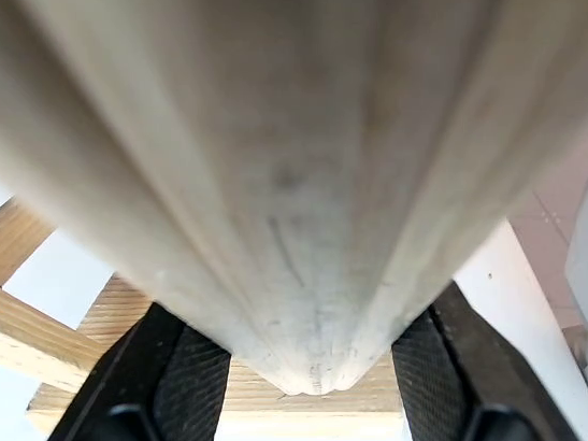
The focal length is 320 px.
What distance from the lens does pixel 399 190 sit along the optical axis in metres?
0.045

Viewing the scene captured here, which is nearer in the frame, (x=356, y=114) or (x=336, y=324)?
(x=356, y=114)

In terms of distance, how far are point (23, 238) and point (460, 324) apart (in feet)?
0.644

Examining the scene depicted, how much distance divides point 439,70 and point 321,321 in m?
0.047

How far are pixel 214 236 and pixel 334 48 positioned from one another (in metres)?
0.030

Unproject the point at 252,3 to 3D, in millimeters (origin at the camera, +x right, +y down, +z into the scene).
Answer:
(-4, -20, 31)

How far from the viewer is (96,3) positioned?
33mm

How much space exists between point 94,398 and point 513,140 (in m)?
0.074

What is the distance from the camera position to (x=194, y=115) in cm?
3.8

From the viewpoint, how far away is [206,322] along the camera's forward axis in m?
0.066

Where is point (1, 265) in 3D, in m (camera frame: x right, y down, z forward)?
(-0.135, 0.021, 0.152)

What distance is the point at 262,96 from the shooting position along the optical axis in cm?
3.7

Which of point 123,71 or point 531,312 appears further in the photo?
point 531,312

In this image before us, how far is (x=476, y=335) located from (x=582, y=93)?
0.136ft

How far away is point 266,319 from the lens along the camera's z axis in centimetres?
6.4

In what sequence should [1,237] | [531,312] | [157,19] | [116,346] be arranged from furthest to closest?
[531,312] > [1,237] > [116,346] > [157,19]

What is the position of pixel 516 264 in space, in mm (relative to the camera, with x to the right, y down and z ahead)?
(206, 40, 297)

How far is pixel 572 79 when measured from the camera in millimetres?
37

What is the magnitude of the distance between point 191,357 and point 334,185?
45 millimetres

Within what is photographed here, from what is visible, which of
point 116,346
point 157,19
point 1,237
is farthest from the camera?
point 1,237

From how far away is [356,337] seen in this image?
0.069 m

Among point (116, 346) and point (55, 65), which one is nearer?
point (55, 65)

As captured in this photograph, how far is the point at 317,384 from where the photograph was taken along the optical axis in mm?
89
